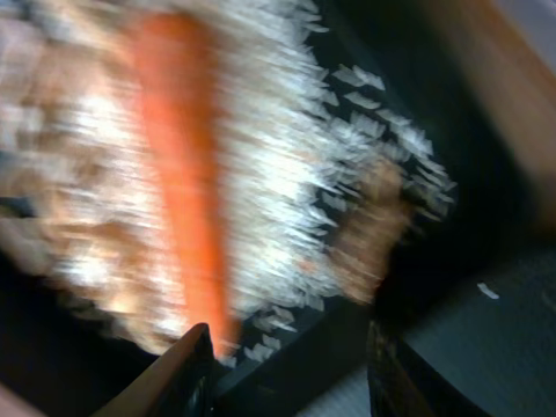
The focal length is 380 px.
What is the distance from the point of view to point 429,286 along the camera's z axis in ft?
0.586

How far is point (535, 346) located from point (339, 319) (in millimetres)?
111

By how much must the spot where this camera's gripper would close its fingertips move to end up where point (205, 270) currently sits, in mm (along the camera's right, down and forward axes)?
(-32, -9, 59)

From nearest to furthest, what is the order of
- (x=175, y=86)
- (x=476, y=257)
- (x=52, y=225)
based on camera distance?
1. (x=175, y=86)
2. (x=52, y=225)
3. (x=476, y=257)

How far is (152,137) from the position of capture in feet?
0.445

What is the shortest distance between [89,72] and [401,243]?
0.143 metres

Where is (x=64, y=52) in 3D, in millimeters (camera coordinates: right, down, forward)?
(-75, -55, 134)

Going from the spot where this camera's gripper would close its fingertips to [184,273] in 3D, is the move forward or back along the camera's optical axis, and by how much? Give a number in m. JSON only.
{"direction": "forward", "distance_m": 0.058}

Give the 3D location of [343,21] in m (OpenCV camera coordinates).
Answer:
(0.026, -0.073, 0.146)

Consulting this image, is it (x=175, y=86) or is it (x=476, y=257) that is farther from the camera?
(x=476, y=257)

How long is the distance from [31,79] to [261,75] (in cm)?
8.4

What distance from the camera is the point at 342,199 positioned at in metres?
0.162

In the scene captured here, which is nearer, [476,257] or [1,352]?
[1,352]

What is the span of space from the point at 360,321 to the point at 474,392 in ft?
0.271

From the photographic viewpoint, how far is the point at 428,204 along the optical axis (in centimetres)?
16.8

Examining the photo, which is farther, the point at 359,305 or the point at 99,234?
the point at 359,305

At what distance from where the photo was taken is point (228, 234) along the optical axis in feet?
0.508

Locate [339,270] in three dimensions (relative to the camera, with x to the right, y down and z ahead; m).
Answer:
(0.029, 0.028, 0.172)

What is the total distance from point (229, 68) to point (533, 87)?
0.132 metres

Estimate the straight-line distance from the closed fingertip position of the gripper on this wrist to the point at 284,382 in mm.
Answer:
103

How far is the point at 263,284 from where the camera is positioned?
168 millimetres

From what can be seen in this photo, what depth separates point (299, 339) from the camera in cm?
17.9

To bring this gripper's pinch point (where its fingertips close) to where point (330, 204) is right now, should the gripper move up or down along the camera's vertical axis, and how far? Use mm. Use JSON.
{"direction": "up", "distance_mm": 36}

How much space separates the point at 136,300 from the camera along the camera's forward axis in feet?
0.523

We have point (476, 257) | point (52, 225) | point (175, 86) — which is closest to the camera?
point (175, 86)

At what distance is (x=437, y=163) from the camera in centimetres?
16.4
